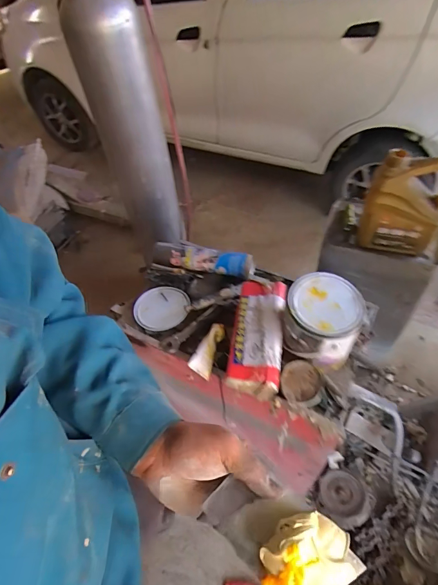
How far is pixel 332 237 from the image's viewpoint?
1218mm

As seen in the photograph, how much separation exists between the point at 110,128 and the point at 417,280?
1.15m

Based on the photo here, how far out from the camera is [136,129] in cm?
119.7

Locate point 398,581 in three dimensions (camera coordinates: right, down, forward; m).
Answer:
(0.557, 0.896, 1.113)

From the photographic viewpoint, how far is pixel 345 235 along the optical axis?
47.92 inches

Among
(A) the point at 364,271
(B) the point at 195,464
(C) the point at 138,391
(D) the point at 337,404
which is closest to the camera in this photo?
(B) the point at 195,464

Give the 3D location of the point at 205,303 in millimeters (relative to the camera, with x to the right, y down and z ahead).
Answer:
(-33, 27, 892)

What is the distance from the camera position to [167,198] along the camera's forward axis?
145.2 centimetres

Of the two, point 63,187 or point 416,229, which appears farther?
point 63,187

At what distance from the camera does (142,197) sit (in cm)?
145.9

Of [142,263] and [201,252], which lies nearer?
[201,252]

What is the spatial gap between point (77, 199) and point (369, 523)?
7.528 feet

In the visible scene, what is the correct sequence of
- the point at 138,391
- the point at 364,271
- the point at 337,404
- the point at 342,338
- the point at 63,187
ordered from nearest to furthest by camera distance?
the point at 138,391
the point at 342,338
the point at 337,404
the point at 364,271
the point at 63,187

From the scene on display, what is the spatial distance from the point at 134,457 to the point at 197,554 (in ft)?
3.58

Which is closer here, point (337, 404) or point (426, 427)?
point (337, 404)

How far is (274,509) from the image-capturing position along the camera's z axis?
13.17 inches

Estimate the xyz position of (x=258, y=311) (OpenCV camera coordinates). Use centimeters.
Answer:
(8.8, 4.2, 80.1)

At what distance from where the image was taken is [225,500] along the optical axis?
1.131 feet

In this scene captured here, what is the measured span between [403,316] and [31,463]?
1.26 m

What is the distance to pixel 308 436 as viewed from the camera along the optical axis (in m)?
0.80

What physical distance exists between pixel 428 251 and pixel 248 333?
0.68 m

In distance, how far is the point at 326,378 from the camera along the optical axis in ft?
2.51

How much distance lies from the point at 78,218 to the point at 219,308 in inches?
68.15
